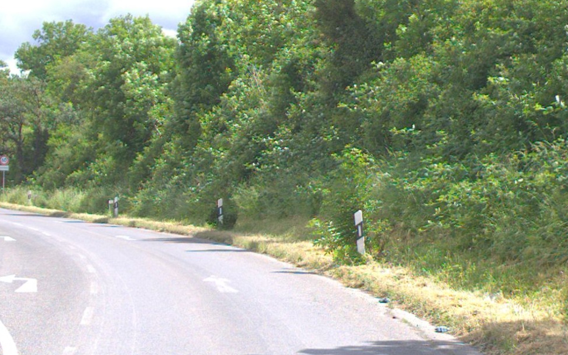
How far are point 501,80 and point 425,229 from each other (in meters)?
3.50

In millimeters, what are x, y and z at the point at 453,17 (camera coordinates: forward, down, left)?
(48127, -3787, -4057)

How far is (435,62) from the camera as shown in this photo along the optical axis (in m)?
42.6

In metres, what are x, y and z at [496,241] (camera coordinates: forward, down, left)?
(29.09, 0.92, -3.07)

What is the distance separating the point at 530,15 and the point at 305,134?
23123 millimetres

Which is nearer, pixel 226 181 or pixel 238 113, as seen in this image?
pixel 226 181

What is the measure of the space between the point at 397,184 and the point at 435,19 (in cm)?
705

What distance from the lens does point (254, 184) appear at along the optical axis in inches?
2438

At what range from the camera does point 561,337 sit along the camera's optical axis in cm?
1805

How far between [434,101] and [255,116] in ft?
96.7

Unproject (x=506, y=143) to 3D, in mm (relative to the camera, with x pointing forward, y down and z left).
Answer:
(32464, -538, -3589)

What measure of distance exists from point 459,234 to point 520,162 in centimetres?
319

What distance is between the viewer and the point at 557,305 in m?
22.1

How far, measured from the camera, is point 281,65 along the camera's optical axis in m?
72.1

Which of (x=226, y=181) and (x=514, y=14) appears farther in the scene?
(x=226, y=181)

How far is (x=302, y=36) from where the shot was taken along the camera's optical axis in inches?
2836

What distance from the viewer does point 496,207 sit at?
96.9 feet

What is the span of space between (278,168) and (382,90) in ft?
41.6

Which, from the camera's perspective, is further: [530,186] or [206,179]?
[206,179]

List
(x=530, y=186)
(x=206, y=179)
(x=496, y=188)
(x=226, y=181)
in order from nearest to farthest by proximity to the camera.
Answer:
(x=530, y=186), (x=496, y=188), (x=226, y=181), (x=206, y=179)

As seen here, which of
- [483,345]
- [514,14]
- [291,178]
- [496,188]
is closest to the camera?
[483,345]

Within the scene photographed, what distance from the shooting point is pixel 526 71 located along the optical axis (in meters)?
35.1

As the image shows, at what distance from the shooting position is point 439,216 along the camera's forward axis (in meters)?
35.3
